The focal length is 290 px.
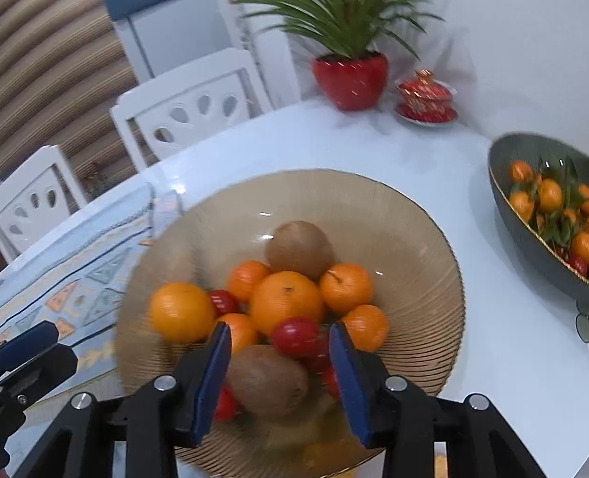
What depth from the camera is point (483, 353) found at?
0.193m

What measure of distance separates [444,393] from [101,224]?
1.810ft

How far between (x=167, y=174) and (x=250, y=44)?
510mm

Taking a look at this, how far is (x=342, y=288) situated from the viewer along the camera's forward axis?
0.224 metres

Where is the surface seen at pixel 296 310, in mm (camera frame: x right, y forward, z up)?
(2, 209, -53)

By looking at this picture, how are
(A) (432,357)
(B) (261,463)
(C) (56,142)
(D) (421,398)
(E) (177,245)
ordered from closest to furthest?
(D) (421,398)
(B) (261,463)
(A) (432,357)
(E) (177,245)
(C) (56,142)

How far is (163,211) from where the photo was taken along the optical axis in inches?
15.47

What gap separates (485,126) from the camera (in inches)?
16.02

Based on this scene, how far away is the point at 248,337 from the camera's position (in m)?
0.220

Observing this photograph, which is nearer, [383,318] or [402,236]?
[383,318]

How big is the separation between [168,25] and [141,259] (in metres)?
1.017

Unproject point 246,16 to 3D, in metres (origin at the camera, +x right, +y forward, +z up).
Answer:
(-0.088, 0.443, 0.450)

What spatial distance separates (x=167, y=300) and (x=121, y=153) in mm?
1775

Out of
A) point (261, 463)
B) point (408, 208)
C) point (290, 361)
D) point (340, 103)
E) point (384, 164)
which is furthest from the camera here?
point (340, 103)

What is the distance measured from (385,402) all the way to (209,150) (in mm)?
554

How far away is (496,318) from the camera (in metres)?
0.211

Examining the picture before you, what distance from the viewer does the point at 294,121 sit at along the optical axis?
555 millimetres

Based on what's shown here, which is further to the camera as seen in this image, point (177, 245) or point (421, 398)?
point (177, 245)

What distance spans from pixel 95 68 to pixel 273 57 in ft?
4.327

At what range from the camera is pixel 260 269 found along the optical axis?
260mm

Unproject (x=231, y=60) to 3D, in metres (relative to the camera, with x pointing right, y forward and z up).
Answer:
(-0.145, 0.592, 0.440)

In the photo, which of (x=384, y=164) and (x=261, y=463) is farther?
(x=384, y=164)

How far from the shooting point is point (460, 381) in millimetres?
184
